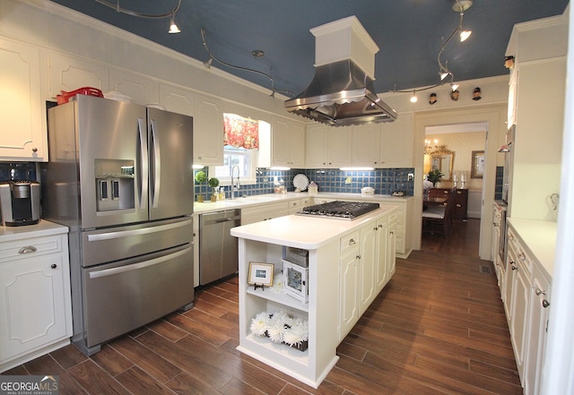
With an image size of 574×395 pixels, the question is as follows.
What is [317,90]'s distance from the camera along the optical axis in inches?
93.9

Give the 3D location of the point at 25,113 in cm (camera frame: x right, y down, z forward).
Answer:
(-192, -62, 210)

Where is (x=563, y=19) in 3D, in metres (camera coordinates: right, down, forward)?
(2.26, -1.46, 2.33)

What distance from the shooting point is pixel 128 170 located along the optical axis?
7.18 feet

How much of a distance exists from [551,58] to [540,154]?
0.81m

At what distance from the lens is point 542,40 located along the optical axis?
2.46 metres

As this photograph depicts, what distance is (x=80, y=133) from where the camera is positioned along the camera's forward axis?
1.92 meters

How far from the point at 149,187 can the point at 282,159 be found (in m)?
2.81

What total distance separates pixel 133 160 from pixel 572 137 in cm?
240

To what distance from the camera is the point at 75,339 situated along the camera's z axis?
2131 millimetres

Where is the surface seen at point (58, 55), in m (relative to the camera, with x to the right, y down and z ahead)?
(-1.79, -1.12, 2.24)

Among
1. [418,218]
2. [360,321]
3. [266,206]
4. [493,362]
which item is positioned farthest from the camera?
[418,218]

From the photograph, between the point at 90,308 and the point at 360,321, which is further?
the point at 360,321

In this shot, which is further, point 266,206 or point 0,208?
point 266,206

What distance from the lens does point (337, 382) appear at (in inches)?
70.4

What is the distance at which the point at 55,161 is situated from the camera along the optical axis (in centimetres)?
217

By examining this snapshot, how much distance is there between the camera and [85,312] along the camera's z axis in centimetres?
201

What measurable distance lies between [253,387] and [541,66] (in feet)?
11.2

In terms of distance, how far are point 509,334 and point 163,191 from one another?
3.07 metres

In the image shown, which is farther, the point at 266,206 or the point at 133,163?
the point at 266,206

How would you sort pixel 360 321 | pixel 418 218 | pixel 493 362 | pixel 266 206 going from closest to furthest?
pixel 493 362 < pixel 360 321 < pixel 266 206 < pixel 418 218

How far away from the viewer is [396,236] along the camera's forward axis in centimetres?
434

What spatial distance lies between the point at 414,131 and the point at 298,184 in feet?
7.38
